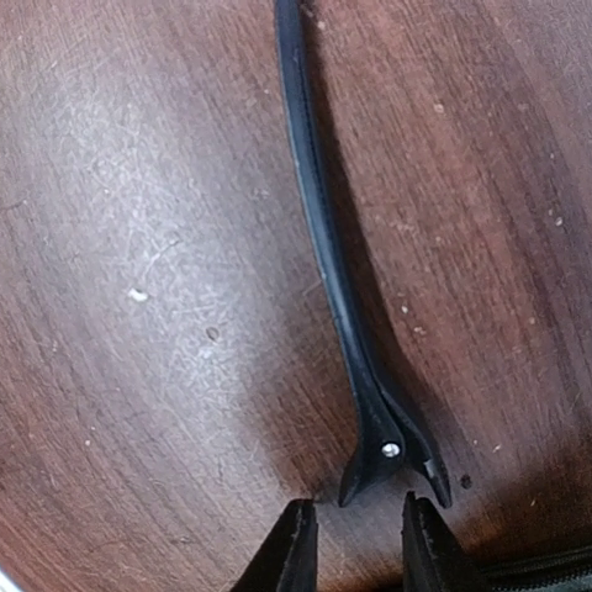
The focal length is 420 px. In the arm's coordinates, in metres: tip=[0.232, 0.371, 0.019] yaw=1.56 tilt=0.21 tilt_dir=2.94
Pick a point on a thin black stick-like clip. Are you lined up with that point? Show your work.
Thin black stick-like clip: pixel (394, 437)
Where the gripper would land: (358, 502)
Gap right in the image ≈ 0.009 m
Gap up in the image ≈ 0.021 m
Image right, in the arm's axes = (cos(yaw), sin(yaw)) = (cos(1.56), sin(1.56)) = (0.011, 1.000)
Image up, in the arm's axes = (-sin(yaw), cos(yaw)) = (-1.000, 0.011)
Move = gap right * image right + gap up * image up = 0.009 * (0.011, 1.000) + 0.021 * (-1.000, 0.011) = (-0.021, 0.009) m
Target = tip + move = (0.232, 0.371) + (-0.021, 0.009) = (0.211, 0.380) m
Distance to move = sqrt((-0.021)^2 + 0.009^2) = 0.023 m
Lined up (within 0.02 m)? 0.023 >= 0.02, so no
